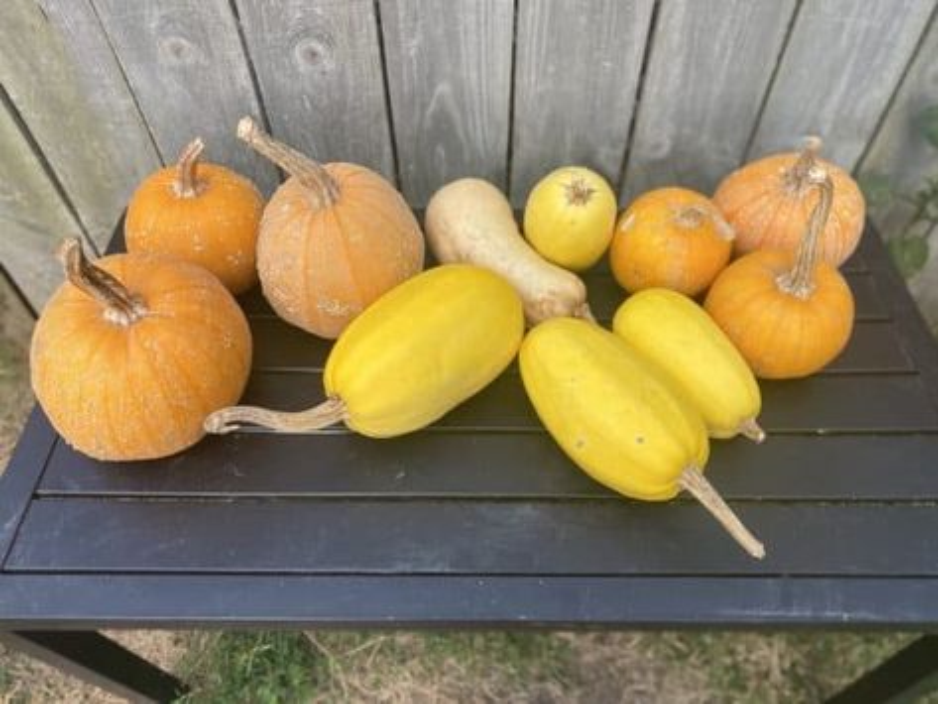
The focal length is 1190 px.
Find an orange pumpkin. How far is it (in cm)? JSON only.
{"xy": [137, 353], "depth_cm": 100.7}
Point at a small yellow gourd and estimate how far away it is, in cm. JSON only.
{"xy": [409, 355], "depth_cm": 102.3}
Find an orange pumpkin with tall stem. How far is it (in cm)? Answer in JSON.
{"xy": [330, 238], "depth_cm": 107.2}
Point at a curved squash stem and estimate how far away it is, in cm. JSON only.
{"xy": [278, 417], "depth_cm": 101.2}
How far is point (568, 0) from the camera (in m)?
1.145
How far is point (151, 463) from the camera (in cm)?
108.3
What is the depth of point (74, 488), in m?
1.073
